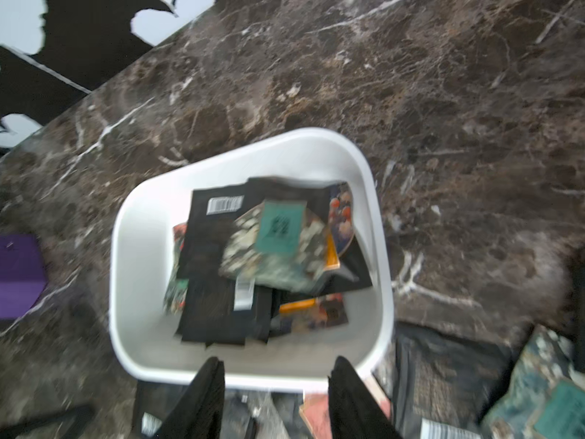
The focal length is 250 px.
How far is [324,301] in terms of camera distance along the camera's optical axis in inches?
8.30

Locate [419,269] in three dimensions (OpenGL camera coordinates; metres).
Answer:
(0.099, -0.037, -0.203)

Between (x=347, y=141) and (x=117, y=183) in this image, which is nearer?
(x=347, y=141)

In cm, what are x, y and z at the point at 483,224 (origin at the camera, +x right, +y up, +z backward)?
(14.1, -0.3, -19.5)

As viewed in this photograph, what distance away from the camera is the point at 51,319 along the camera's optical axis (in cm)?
34.3

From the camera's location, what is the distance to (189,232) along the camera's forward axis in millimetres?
221

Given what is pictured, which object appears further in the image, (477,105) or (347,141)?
(477,105)

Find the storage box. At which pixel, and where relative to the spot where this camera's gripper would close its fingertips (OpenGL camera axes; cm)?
(138, 266), offset (-15.4, 0.7, -14.8)

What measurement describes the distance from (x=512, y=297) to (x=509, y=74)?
15.7 centimetres

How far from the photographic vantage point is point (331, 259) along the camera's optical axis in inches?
8.01

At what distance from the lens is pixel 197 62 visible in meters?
0.320

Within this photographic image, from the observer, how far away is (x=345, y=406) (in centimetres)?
7.1

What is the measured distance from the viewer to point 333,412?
0.083 m

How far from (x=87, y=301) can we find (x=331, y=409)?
0.390 m

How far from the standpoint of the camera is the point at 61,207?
37.5 cm

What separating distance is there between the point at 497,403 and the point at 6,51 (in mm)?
679

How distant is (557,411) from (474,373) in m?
0.041

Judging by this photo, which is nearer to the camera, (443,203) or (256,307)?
(256,307)
